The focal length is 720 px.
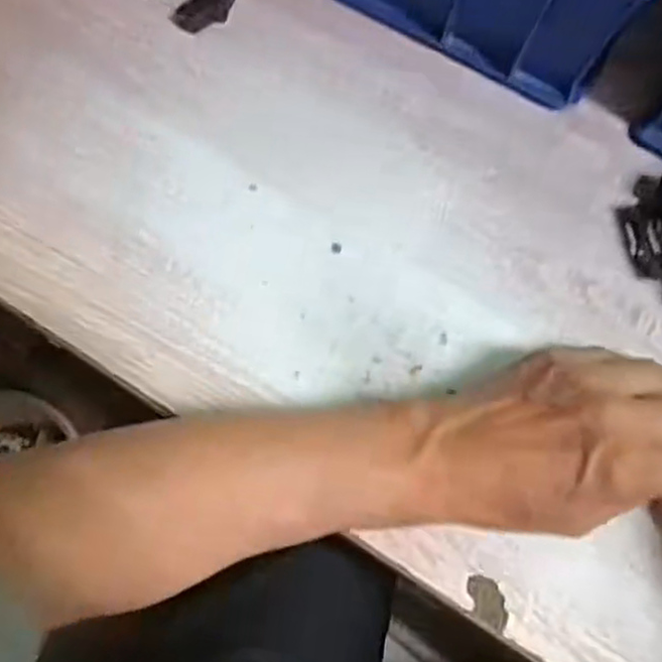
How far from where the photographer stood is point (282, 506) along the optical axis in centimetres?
34.0

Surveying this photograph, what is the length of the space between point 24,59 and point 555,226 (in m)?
0.36

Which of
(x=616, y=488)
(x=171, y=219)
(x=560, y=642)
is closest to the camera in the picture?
(x=616, y=488)

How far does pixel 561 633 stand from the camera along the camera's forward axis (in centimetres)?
38.9

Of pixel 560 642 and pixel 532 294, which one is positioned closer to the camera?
pixel 560 642

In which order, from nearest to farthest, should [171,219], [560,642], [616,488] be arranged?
[616,488] < [560,642] < [171,219]

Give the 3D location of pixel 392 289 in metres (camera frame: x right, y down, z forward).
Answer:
(0.031, -0.026, 0.435)

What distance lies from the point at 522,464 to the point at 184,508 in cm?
15.8

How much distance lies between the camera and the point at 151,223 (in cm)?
43.4

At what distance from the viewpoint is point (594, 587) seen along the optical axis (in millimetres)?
397

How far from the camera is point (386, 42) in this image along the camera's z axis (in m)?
0.48

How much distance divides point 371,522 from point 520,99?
29.3cm

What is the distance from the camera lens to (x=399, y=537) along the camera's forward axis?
0.40 m

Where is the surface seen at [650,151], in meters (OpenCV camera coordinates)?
(0.191, -0.113, 0.478)

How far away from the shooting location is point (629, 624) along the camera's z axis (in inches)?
15.50

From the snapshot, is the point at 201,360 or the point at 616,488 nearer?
the point at 616,488

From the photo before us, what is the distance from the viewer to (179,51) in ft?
1.55

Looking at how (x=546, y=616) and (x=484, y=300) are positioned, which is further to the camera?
(x=484, y=300)

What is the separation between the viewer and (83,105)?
454 mm

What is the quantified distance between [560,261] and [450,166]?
3.44 inches

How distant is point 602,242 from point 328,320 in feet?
0.56

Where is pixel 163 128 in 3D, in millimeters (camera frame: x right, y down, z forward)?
(-113, -135, 456)

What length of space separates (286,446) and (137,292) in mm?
143
